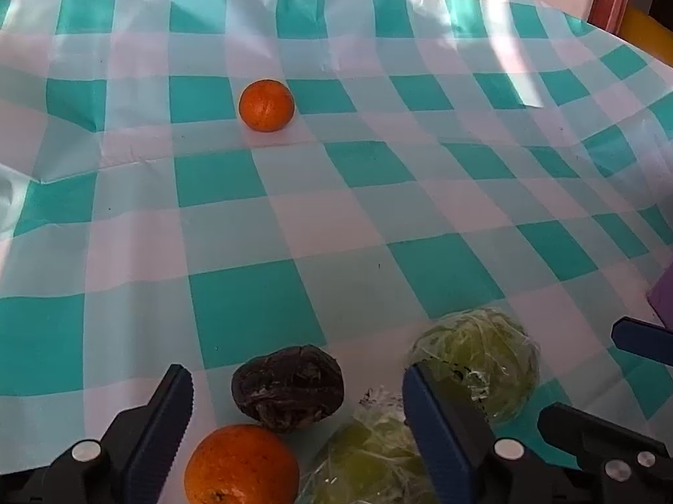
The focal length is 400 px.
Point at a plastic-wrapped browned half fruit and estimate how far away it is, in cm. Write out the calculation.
Position in the image: (292, 388)
Edge pixels: (237, 406), (341, 372)
Span in pixels = √((341 - 237)² + (406 - 372)²) = 109 px
Real span ≈ 3.7 cm
Distance from the camera = focal length · real span / span in pixels = 400 · 3.7 / 109 = 13.6 cm
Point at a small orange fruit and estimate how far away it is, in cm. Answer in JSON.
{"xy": [241, 473], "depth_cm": 10.7}
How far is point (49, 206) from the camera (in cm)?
22.2
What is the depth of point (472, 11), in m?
0.395
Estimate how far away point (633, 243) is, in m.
0.275
